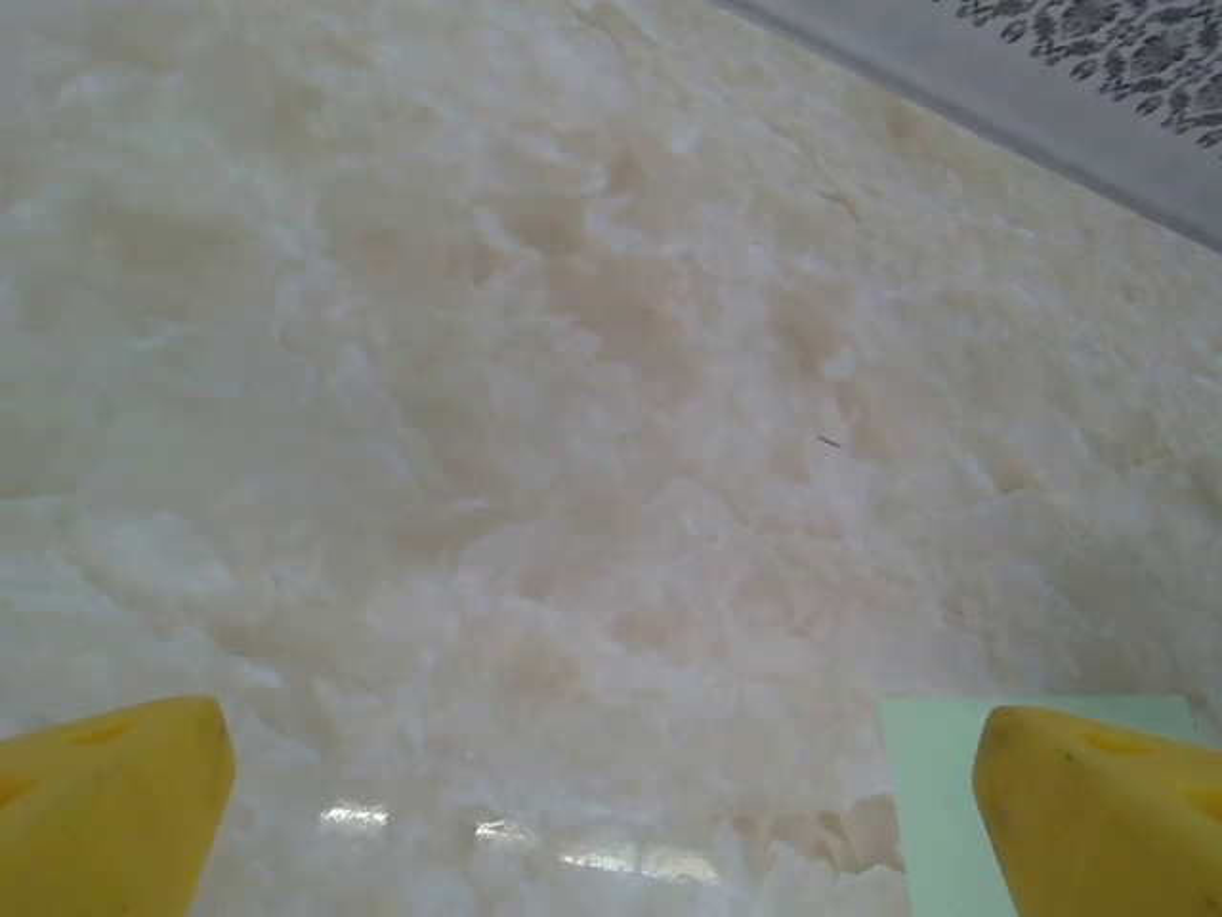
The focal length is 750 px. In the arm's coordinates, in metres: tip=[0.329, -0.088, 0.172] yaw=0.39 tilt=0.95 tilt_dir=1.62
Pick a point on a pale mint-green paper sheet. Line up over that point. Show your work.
Pale mint-green paper sheet: at (930, 734)
Where the gripper would land: (382, 772)
Error right in the picture ≈ 0.214 m
Error up in the picture ≈ 0.017 m
Picture right, in the arm's axes = (cos(yaw), sin(yaw)) = (cos(0.39), sin(0.39)) = (0.925, 0.380)
Picture up, in the arm's axes = (-sin(yaw), cos(yaw)) = (-0.380, 0.925)
Move = error right * picture right + error up * picture up = 0.214 * (0.925, 0.380) + 0.017 * (-0.380, 0.925) = (0.191, 0.097) m
Target = tip + move = (0.329, -0.088) + (0.191, 0.097) = (0.520, 0.009) m
Length of the move = sqrt(0.191^2 + 0.097^2) = 0.214 m
Lined up before moving (within 0.02 m)? 0.214 >= 0.02, so no
